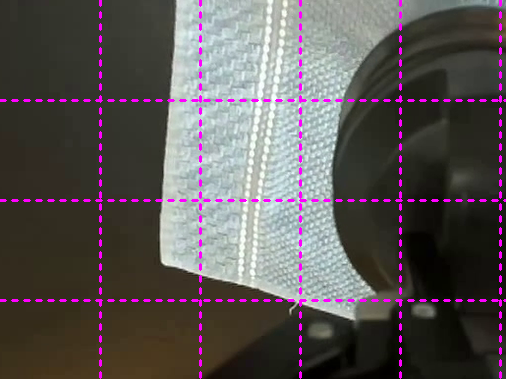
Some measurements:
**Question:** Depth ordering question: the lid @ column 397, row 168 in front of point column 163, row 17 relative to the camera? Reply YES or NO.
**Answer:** YES.

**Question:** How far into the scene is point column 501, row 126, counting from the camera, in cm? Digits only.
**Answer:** 14.8

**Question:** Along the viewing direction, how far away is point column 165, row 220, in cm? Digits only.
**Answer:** 48.9

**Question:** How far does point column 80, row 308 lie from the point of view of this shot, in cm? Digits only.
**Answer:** 54.0

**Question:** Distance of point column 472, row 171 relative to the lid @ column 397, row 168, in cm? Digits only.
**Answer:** 2.7

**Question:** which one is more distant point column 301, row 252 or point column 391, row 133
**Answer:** point column 301, row 252

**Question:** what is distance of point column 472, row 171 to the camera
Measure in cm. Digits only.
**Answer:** 14.6

